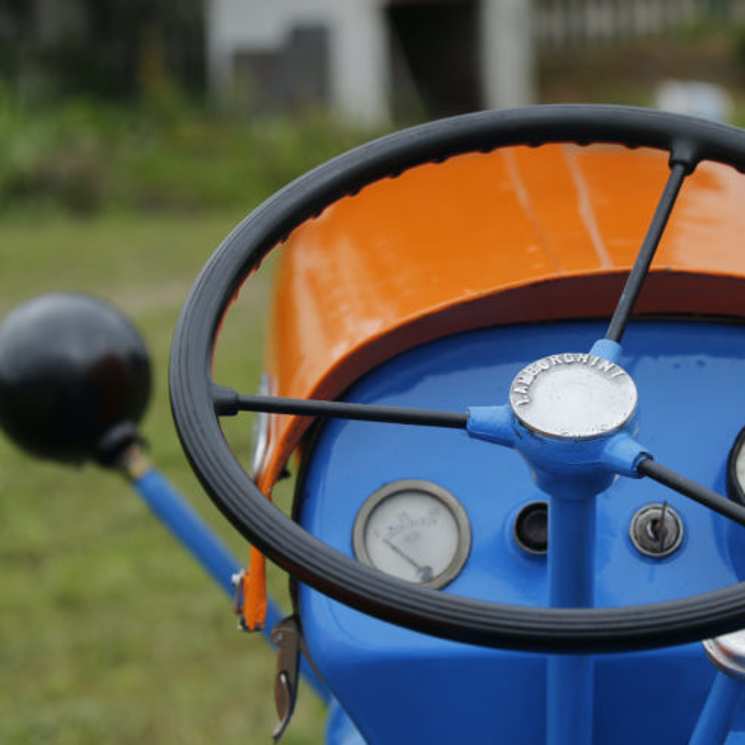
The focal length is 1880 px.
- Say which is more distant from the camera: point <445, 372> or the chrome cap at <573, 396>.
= point <445, 372>
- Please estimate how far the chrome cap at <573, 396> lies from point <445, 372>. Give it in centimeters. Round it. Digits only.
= 26
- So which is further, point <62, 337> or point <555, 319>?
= point <62, 337>
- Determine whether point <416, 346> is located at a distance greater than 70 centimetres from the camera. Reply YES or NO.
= YES
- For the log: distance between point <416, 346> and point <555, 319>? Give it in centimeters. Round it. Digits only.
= 9
